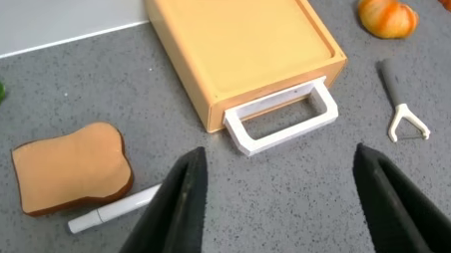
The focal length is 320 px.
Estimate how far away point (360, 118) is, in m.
0.477
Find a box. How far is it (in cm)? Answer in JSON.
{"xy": [240, 42], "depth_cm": 38.9}
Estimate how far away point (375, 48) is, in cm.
53.1
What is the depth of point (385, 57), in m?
0.529
